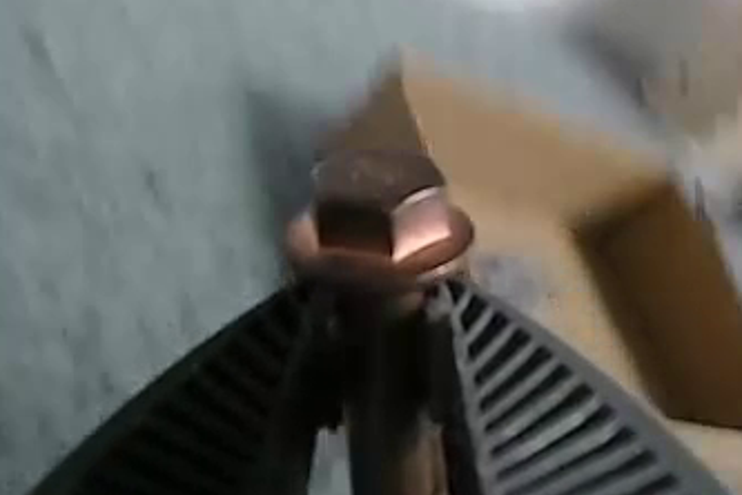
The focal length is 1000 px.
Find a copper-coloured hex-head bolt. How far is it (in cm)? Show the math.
Location: (384, 228)
Edge pixels: (381, 152), (381, 288)
Span in pixels = 288 - 152 = 136 px
Real span: about 1.5 cm
Depth = focal length * real span / span in pixels = 1000 * 1.5 / 136 = 11.0 cm
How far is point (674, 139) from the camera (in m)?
0.59
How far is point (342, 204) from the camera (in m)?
0.10
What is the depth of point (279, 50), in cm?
40.3
